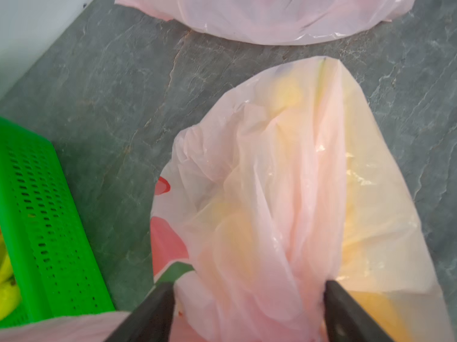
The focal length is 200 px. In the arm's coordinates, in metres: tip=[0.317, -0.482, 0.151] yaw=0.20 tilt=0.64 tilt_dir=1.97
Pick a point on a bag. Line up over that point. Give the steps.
Bag: at (260, 21)
Going straight down, the gripper lands at: (261, 247)
Gap right in the image ~ 0.005 m
Gap up in the image ~ 0.229 m
Image right, in the arm's axes = (cos(yaw), sin(yaw)) = (cos(0.20), sin(0.20)) = (0.980, 0.199)
Image up, in the arm's axes = (-sin(yaw), cos(yaw)) = (-0.199, 0.980)
Move = gap right * image right + gap up * image up = 0.005 * (0.980, 0.199) + 0.229 * (-0.199, 0.980) = (-0.041, 0.225) m
New position = tip + move = (0.317, -0.482) + (-0.041, 0.225) = (0.276, -0.257) m
Distance to move = sqrt((-0.041)**2 + 0.225**2) = 0.229 m
Lined up before moving (within 0.02 m)? 0.229 >= 0.02, so no
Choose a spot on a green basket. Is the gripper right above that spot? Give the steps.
Green basket: at (58, 277)
Going straight down, the gripper lands at: (261, 247)
Gap right in the image ~ -0.188 m
Gap up in the image ~ -0.021 m
Image right, in the arm's axes = (cos(yaw), sin(yaw)) = (cos(0.20), sin(0.20)) = (0.980, 0.199)
Image up, in the arm's axes = (-sin(yaw), cos(yaw)) = (-0.199, 0.980)
Move = gap right * image right + gap up * image up = -0.188 * (0.980, 0.199) + (-0.021) * (-0.199, 0.980) = (-0.180, -0.058) m
New position = tip + move = (0.317, -0.482) + (-0.180, -0.058) = (0.137, -0.540) m
Distance to move = sqrt((-0.180)**2 + (-0.058)**2) = 0.189 m
Lined up (within 0.02 m)? 0.189 >= 0.02, so no
